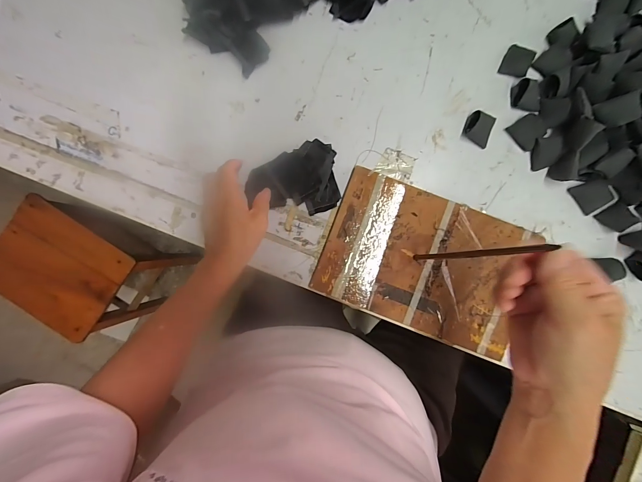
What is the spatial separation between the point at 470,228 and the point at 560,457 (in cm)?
25.0

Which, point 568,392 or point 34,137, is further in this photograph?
point 34,137

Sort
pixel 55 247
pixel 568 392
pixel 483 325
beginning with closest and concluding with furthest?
1. pixel 568 392
2. pixel 483 325
3. pixel 55 247

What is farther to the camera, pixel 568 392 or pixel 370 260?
pixel 370 260

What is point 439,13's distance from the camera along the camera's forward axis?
1.339 feet

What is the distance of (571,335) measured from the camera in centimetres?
18.9

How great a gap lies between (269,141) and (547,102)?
38.7 centimetres

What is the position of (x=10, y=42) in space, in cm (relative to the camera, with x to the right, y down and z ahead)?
(-44.4, -28.5, 41.2)

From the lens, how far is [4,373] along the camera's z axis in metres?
1.113

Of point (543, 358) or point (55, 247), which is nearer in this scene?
point (543, 358)

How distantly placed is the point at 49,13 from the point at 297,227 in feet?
1.543

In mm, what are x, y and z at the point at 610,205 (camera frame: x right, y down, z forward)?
(389, -48, 385)

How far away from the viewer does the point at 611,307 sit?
0.192 m

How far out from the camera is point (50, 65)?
40.6 centimetres

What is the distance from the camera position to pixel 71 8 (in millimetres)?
412

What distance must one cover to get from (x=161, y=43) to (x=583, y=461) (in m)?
0.640

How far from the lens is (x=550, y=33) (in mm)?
402

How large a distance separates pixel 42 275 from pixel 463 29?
1.015m

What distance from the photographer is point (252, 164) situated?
390 mm

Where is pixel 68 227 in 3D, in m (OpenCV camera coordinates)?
(-0.617, -0.033, 0.702)

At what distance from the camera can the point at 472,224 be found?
1.266ft

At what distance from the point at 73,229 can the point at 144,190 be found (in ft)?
1.534

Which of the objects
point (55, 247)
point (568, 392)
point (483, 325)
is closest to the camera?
point (568, 392)
